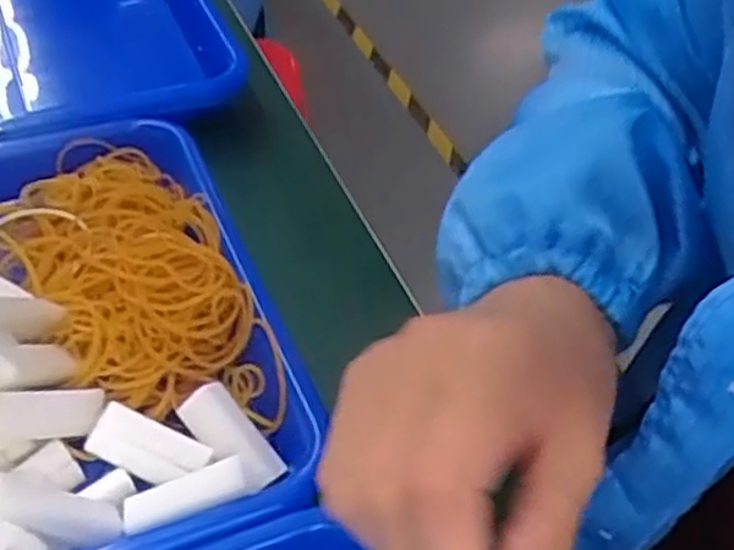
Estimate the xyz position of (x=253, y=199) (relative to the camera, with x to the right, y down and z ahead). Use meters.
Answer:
(-0.078, -0.052, 0.607)

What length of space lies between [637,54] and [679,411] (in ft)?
0.557

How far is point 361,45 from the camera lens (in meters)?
2.301

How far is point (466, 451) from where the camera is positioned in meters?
0.222

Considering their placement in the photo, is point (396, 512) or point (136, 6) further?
point (136, 6)

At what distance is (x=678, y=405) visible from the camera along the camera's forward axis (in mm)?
267

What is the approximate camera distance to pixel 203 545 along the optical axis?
303 mm

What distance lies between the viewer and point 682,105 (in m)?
0.365

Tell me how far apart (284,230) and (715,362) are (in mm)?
439

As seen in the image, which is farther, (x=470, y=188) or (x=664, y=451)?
(x=470, y=188)

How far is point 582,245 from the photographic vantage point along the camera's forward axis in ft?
0.984

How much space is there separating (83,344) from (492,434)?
0.212 m

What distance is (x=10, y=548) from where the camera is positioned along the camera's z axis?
0.282m

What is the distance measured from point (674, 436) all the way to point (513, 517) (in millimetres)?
74

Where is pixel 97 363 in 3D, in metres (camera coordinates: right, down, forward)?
(-0.110, 0.036, 0.362)

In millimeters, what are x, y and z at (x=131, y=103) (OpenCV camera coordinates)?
(-125, -92, 470)

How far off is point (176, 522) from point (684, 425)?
17.4 centimetres

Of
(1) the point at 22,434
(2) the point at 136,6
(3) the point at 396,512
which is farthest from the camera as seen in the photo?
(2) the point at 136,6

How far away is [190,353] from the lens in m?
0.365

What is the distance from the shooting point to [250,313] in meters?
0.375

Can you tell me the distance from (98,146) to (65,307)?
11.0 cm

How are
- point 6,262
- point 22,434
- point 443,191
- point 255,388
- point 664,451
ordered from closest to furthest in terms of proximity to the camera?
point 664,451 < point 22,434 < point 255,388 < point 6,262 < point 443,191

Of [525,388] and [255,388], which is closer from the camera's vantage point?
[525,388]
